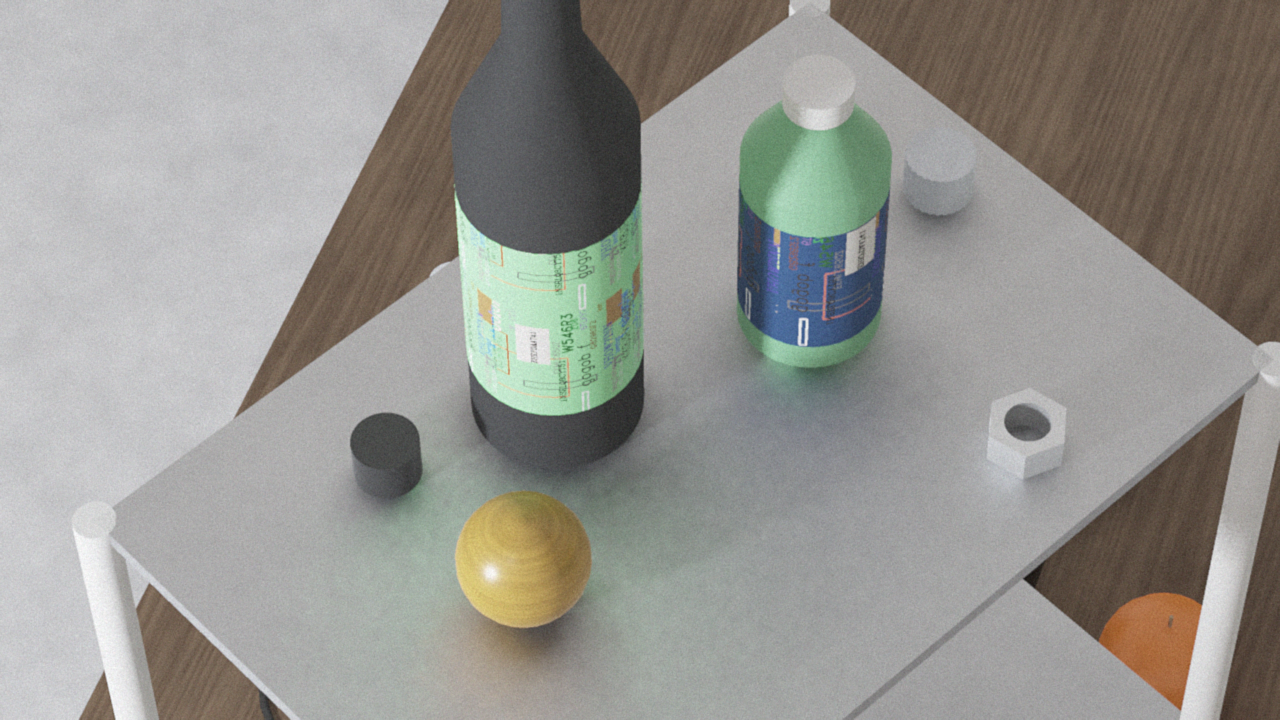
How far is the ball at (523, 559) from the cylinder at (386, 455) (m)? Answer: Measured in 3D, the distance from the ball at (523, 559) to the cylinder at (386, 455) is 0.10m.
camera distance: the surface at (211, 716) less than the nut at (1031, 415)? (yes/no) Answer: No
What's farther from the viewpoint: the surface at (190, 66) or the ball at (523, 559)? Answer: Of the surface at (190, 66) and the ball at (523, 559), the one farther from the camera is the surface at (190, 66).
